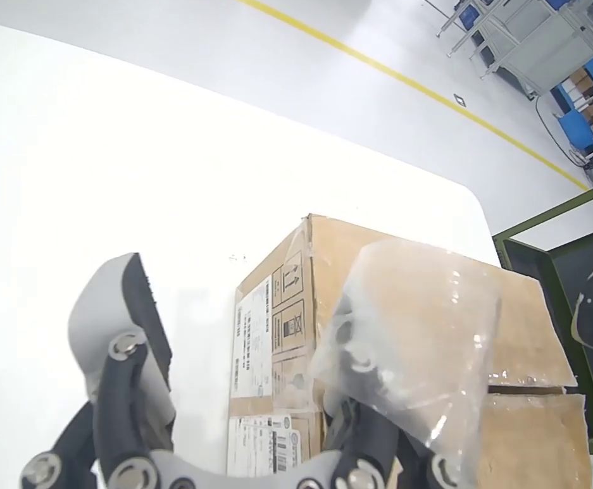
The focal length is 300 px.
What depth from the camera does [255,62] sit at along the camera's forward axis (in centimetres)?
171.0

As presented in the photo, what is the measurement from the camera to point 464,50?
12.272 feet

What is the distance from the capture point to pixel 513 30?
3.571 m

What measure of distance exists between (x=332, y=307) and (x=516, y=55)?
4.821m

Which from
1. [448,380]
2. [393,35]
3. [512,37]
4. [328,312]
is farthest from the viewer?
[512,37]

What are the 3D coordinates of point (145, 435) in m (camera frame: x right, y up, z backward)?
(-0.037, -0.047, -0.064)

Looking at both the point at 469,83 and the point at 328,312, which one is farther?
the point at 469,83

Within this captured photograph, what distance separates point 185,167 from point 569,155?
209.24 inches

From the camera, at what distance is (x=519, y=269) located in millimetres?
1143

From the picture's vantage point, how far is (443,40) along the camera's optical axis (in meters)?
3.536

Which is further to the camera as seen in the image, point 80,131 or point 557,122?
point 557,122

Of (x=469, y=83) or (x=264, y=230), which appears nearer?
(x=264, y=230)

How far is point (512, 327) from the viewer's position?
30.7 centimetres

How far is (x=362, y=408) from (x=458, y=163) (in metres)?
2.603

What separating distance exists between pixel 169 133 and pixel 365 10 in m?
3.182

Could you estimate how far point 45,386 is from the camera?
219mm

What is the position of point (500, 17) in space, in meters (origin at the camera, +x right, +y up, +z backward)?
(2.140, 2.380, -3.524)

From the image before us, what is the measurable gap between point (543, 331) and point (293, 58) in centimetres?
201.3

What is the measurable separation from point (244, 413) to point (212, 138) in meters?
0.371

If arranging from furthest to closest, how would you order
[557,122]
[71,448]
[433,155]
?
[557,122], [433,155], [71,448]

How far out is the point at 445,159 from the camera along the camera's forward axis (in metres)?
2.289

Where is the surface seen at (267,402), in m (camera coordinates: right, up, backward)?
(-0.021, -0.121, -0.219)

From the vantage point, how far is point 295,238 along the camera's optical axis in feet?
0.791
